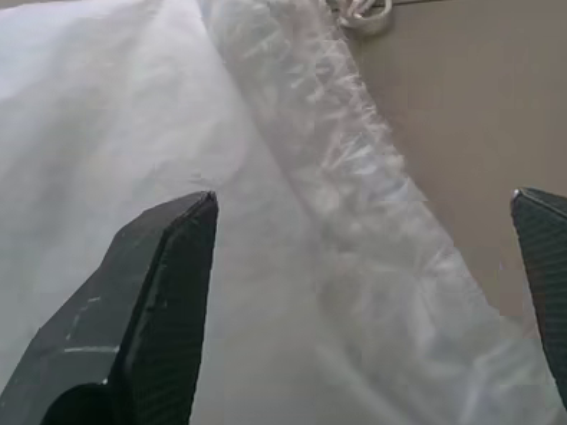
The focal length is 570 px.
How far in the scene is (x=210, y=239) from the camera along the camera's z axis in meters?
0.093

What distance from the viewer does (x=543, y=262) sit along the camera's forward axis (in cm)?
9.0

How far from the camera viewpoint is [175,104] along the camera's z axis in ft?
0.491

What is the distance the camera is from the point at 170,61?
0.156 m

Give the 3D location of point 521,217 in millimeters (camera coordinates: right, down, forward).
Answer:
(42, 1, 98)

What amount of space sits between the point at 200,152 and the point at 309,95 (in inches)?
1.38

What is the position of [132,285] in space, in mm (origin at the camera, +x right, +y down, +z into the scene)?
(-18, 9, 69)

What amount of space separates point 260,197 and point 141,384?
8.3cm

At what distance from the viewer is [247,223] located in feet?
0.456

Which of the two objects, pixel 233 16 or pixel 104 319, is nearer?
pixel 104 319

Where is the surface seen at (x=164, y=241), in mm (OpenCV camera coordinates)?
(-16, 4, 76)

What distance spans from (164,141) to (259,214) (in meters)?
0.030

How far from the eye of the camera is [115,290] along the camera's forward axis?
69 millimetres

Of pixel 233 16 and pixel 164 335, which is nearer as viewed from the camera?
pixel 164 335

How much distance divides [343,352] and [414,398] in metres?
0.021

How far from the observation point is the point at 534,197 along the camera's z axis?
9.4cm

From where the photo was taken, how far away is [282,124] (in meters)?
0.151

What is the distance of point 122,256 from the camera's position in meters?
0.075
